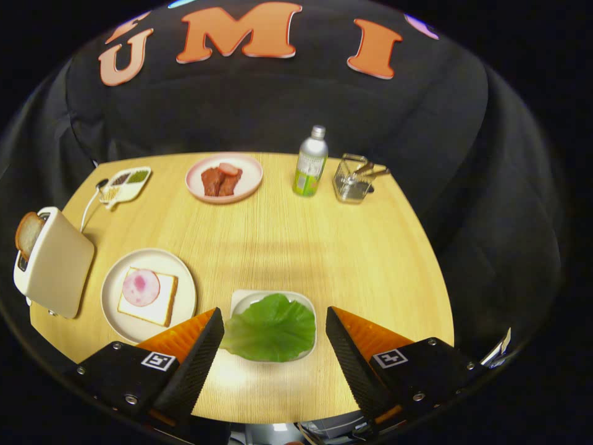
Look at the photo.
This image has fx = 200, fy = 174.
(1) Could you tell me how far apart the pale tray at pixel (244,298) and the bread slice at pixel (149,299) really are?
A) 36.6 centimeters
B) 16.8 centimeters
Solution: B)
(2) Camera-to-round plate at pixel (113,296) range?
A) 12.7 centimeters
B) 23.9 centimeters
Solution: B)
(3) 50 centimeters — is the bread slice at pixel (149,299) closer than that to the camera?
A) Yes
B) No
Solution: A)
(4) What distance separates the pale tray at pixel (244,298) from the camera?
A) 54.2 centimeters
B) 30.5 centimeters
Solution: B)
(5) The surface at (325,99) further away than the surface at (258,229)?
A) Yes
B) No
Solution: A)
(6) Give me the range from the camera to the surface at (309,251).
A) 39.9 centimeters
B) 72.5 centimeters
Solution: A)
